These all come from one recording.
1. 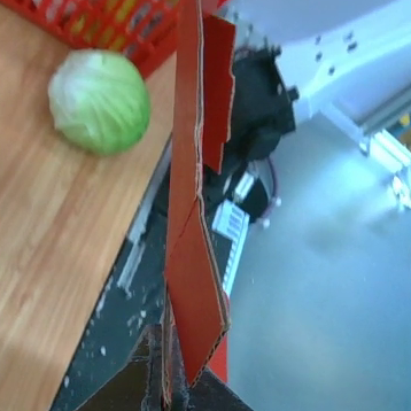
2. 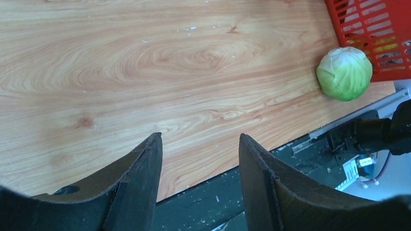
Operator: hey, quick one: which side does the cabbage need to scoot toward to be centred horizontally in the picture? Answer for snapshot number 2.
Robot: left
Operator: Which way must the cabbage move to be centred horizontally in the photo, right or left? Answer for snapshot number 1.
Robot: right
